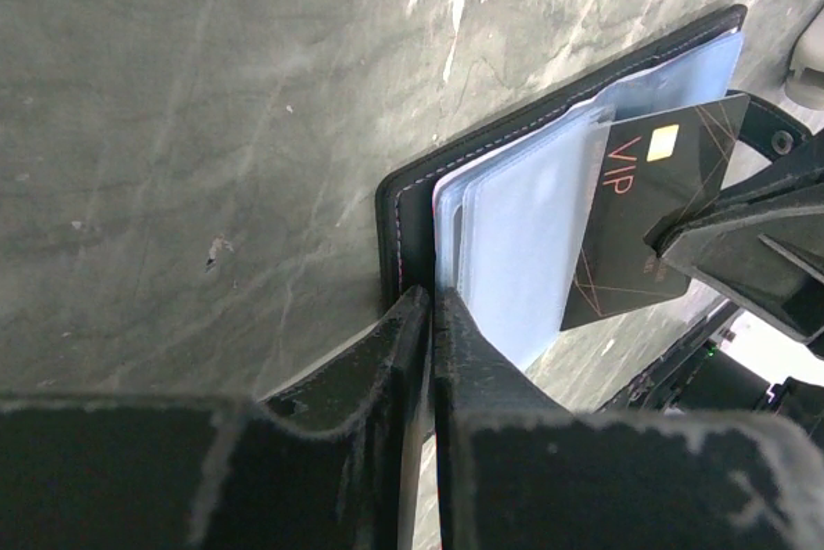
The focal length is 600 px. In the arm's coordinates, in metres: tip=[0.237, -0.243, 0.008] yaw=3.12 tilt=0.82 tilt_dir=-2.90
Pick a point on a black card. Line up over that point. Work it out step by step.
Black card: pixel (666, 155)
Going straight down, the gripper lands at: (415, 283)
Error right in the image ~ 0.080 m
Error up in the image ~ 0.013 m
Image right, in the arm's axes = (cos(yaw), sin(yaw)) = (cos(3.12), sin(3.12)) = (-1.000, 0.022)
Image up, in the arm's axes = (-sin(yaw), cos(yaw)) = (-0.022, -1.000)
Move = error right * image right + error up * image up = 0.080 * (-1.000, 0.022) + 0.013 * (-0.022, -1.000) = (-0.080, -0.011) m
New position = tip + move = (0.237, -0.243) + (-0.080, -0.011) = (0.157, -0.254) m
Distance to move = sqrt((-0.080)**2 + (-0.011)**2) = 0.081 m
Lined up already (within 0.02 m)? 0.081 >= 0.02, so no
